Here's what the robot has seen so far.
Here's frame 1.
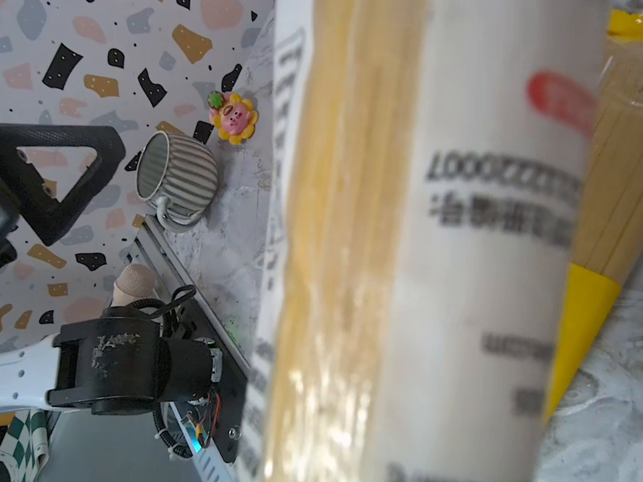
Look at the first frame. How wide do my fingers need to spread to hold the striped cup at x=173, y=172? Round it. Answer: about 11 centimeters
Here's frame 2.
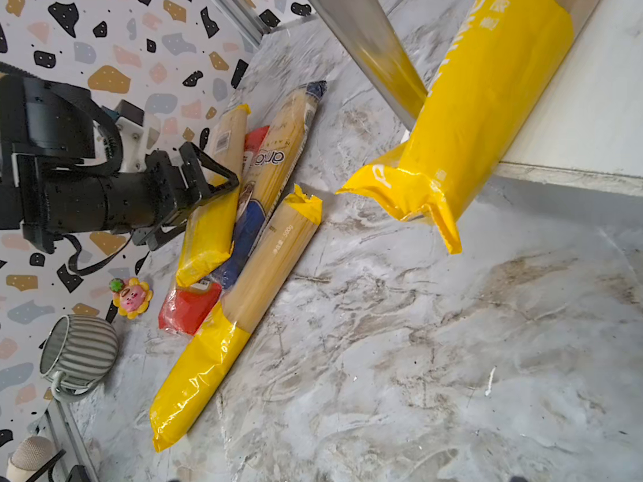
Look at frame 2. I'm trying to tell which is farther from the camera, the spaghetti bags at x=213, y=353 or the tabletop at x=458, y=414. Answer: the spaghetti bags
